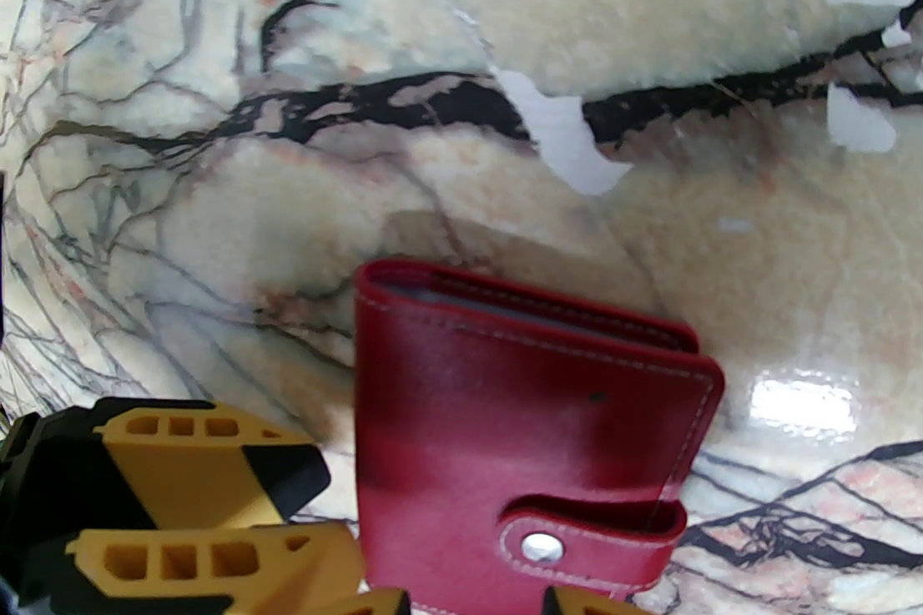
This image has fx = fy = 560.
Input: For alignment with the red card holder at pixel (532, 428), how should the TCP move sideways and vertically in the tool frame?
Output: Right 0.8 cm, up 1.0 cm
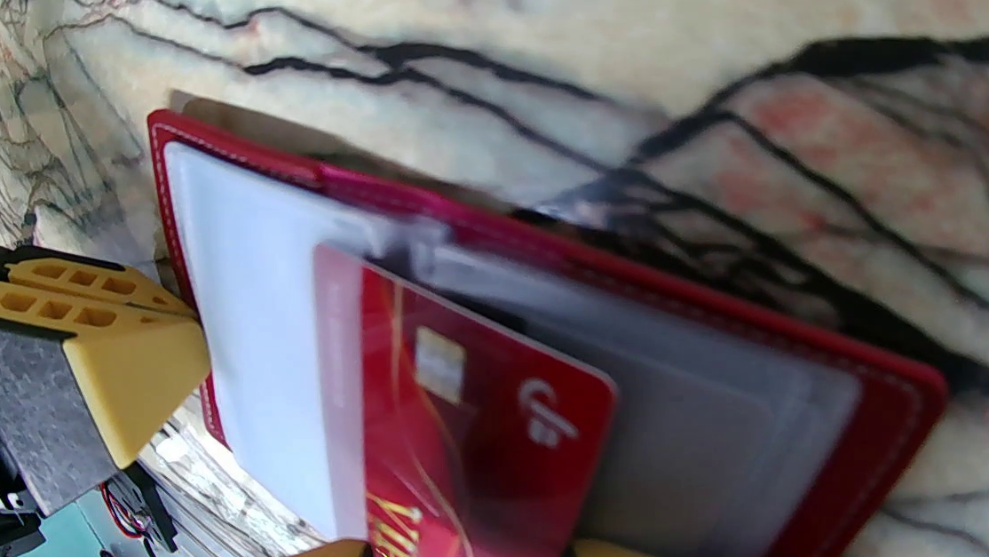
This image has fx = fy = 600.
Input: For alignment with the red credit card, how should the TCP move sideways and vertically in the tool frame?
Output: Left 0.0 cm, up 2.1 cm
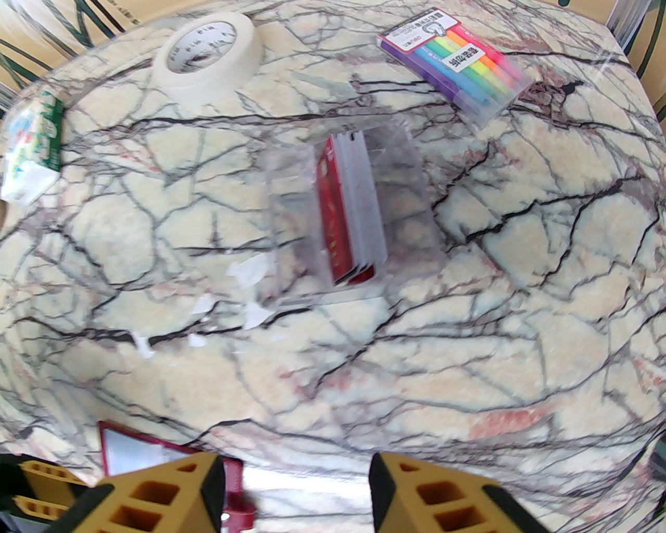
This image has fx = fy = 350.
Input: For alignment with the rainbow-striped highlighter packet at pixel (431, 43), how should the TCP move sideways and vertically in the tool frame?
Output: Right 12.2 cm, up 15.7 cm
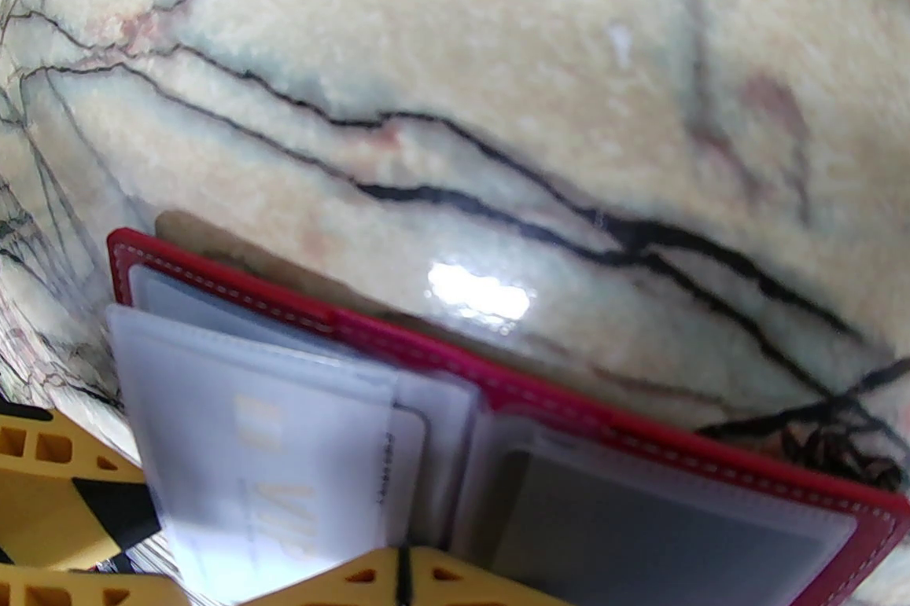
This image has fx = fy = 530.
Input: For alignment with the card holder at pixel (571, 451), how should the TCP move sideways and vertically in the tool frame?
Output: Right 1.9 cm, up 3.4 cm
